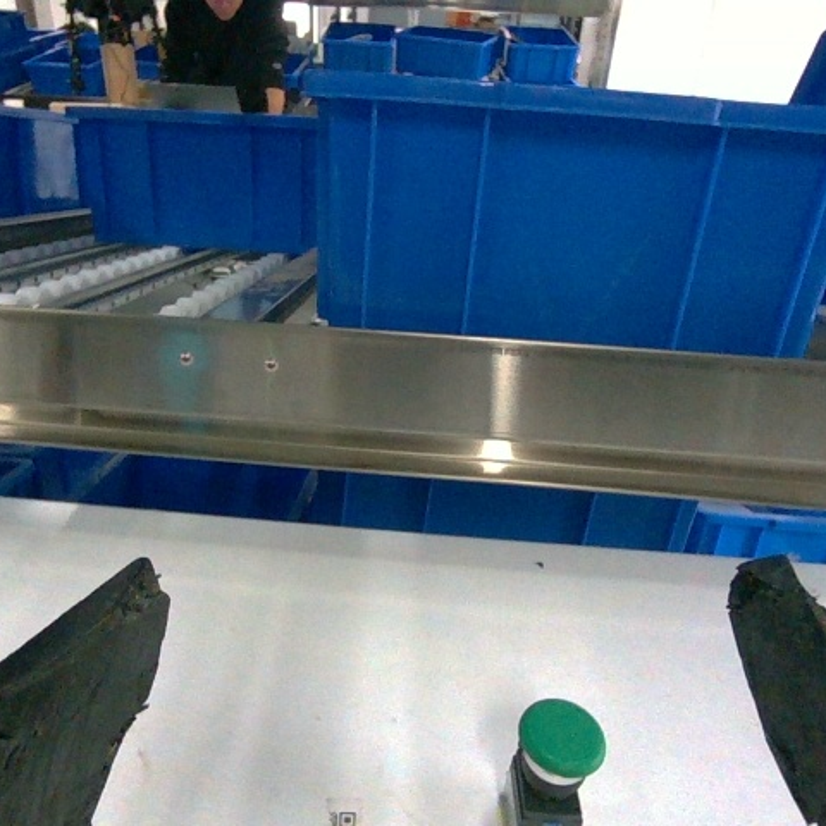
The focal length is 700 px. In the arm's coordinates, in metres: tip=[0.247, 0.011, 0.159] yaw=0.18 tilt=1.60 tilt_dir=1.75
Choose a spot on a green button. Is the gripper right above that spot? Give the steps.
Green button: pixel (563, 739)
Where the gripper would land: below the image
Gap right in the image: about 0.072 m
Gap up in the image: about 0.125 m
Image right, in the arm's axes = (cos(yaw), sin(yaw)) = (cos(0.18), sin(0.18)) = (0.984, 0.179)
Image up, in the arm's axes = (-sin(yaw), cos(yaw)) = (-0.179, 0.984)
Move = gap right * image right + gap up * image up = 0.072 * (0.984, 0.179) + 0.125 * (-0.179, 0.984) = (0.048, 0.136) m
New position = tip + move = (0.247, 0.011) + (0.048, 0.136) = (0.295, 0.147) m
Distance to move = sqrt(0.048^2 + 0.136^2) = 0.144 m
Lined up (within 0.02 m)? 0.144 >= 0.02, so no
